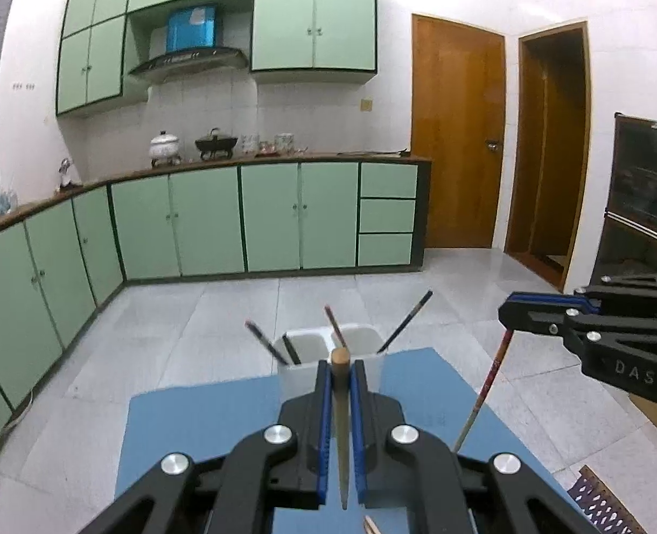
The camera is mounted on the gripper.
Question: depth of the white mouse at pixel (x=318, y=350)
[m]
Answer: This image doesn't seem to have a white mouse in it.

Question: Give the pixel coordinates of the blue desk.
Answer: (x=187, y=434)

